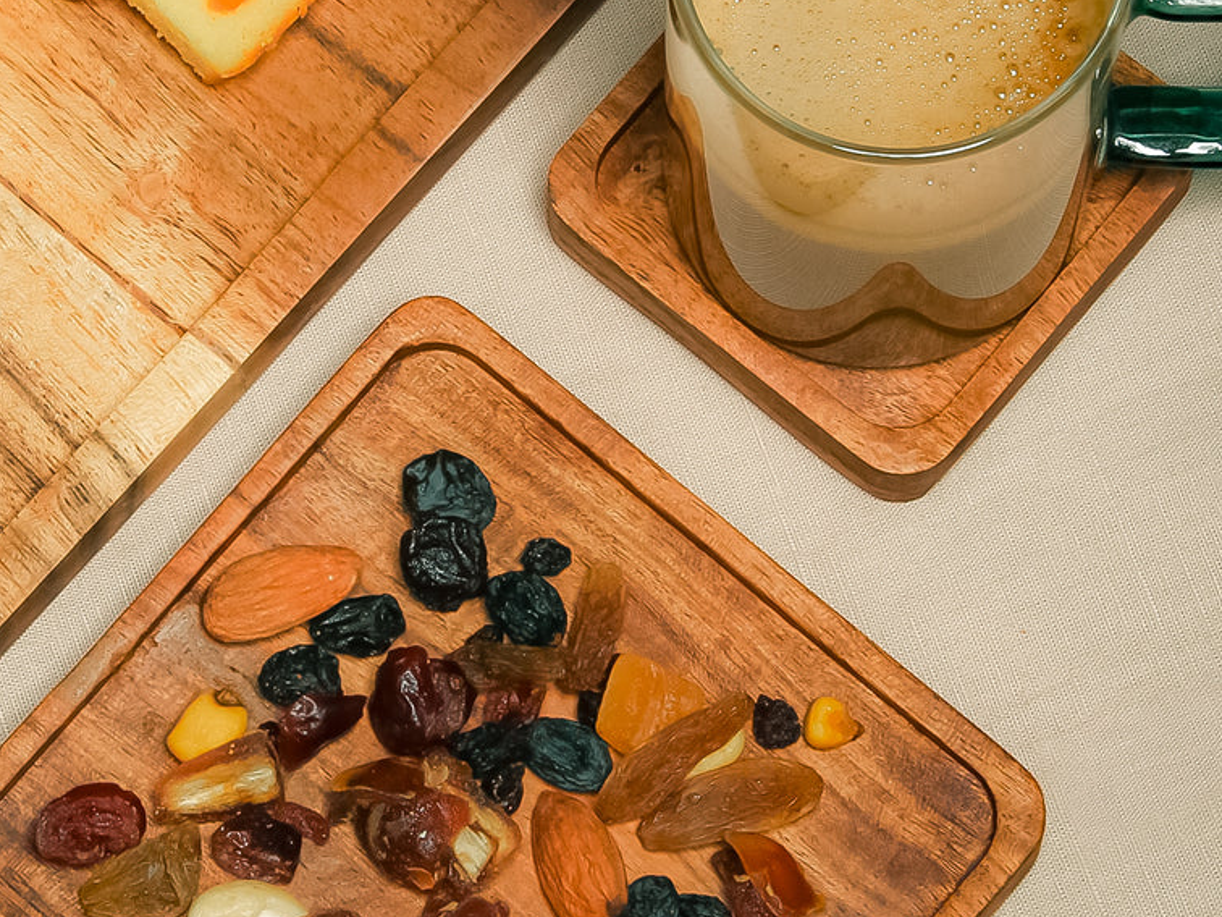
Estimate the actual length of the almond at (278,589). 2.9 cm
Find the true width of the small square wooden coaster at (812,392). 9.0 cm
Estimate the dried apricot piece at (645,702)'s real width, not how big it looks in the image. 1.5 cm
